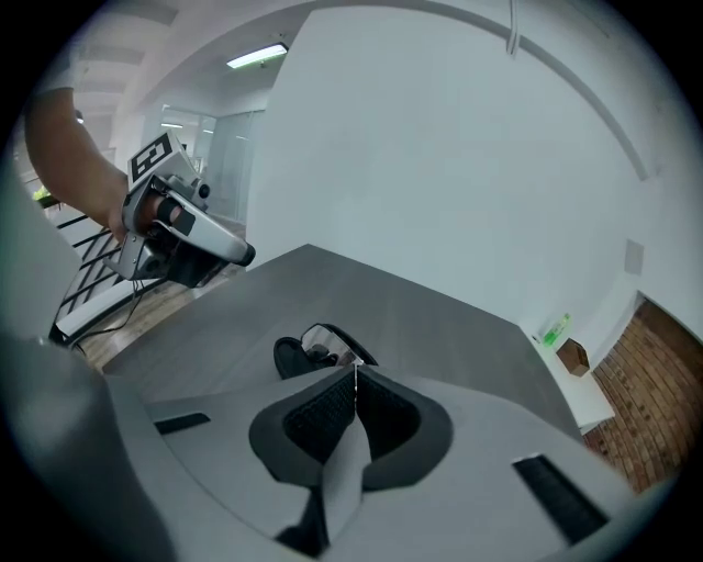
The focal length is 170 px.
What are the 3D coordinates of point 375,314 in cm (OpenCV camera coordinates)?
(5.3, 9.8, 46.5)

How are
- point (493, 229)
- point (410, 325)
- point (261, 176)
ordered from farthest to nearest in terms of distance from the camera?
point (261, 176) > point (493, 229) > point (410, 325)

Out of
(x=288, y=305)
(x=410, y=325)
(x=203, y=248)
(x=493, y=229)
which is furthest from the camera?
(x=493, y=229)

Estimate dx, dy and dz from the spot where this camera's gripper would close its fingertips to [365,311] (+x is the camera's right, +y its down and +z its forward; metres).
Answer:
(0.031, 0.035, 0.358)

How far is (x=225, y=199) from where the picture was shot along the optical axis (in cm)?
264.9

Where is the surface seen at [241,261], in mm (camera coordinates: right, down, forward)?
(-116, -19, 145)

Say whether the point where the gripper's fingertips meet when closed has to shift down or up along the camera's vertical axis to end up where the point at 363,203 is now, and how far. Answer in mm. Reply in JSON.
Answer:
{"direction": "up", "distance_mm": 371}

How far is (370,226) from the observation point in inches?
26.75

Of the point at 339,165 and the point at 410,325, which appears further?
the point at 339,165

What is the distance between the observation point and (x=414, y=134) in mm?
485

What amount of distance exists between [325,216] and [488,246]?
724 mm

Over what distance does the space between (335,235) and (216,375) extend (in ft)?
2.153

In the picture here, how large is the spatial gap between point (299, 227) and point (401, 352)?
0.687 m

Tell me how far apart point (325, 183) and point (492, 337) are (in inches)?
37.11

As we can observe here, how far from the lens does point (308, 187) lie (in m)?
0.659

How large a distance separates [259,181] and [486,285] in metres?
1.215

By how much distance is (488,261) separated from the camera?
24.37 inches

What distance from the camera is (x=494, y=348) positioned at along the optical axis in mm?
481

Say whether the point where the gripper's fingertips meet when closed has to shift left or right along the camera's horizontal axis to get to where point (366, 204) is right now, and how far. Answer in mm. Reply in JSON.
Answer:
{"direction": "right", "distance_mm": 47}

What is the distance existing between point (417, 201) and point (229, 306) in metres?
0.702

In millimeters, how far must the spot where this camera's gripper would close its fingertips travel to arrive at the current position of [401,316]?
417

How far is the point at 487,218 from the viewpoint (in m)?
0.551

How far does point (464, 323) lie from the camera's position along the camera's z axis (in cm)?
56.5

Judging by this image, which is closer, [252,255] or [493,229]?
[252,255]

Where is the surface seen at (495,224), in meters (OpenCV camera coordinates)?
(0.579, -0.234, 0.548)

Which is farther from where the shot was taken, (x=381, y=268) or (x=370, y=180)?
(x=381, y=268)

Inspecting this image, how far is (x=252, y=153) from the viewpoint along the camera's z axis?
2181 mm
